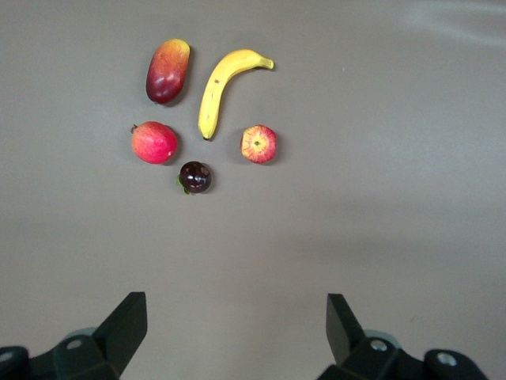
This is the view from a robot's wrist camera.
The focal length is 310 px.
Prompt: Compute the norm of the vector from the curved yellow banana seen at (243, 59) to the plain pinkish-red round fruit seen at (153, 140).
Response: About 21.9 cm.

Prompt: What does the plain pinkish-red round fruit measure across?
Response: About 8.0 cm.

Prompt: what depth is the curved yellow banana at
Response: About 55.8 cm.

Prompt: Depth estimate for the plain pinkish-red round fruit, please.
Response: About 54.4 cm.

